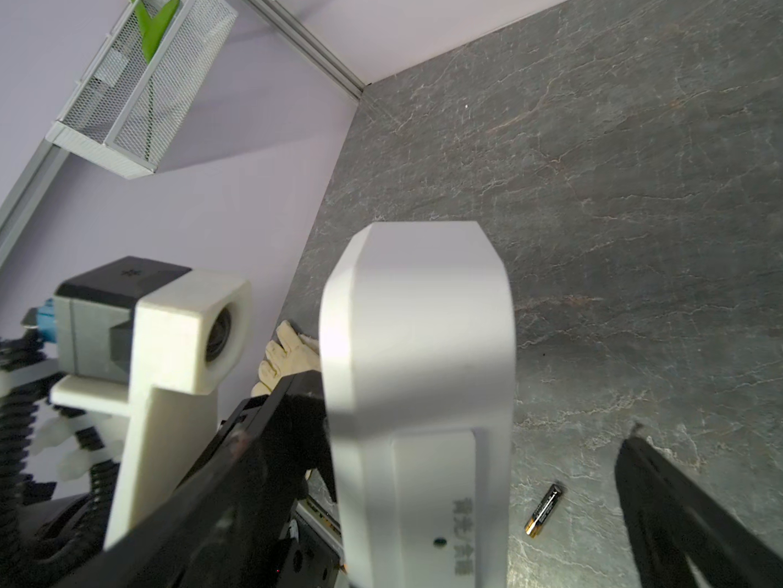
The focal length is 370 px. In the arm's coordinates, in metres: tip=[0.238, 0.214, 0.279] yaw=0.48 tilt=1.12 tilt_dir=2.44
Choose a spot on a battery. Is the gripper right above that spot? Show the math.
Battery: pixel (543, 508)
Going straight down, the gripper lands at: (659, 475)
Gap right in the image ≈ -0.093 m
Gap up in the image ≈ -0.024 m
Image right, in the arm's axes = (cos(yaw), sin(yaw)) = (cos(0.48), sin(0.48)) = (0.887, 0.462)
Image up, in the arm's axes = (-sin(yaw), cos(yaw)) = (-0.462, 0.887)
Move = gap right × image right + gap up × image up = -0.093 × (0.887, 0.462) + (-0.024) × (-0.462, 0.887) = (-0.071, -0.064) m
New position = tip + move = (0.238, 0.214) + (-0.071, -0.064) = (0.167, 0.150) m
Distance to move = √((-0.071)² + (-0.064)²) = 0.096 m
Lined up (within 0.02 m)? 0.096 ≥ 0.02, so no
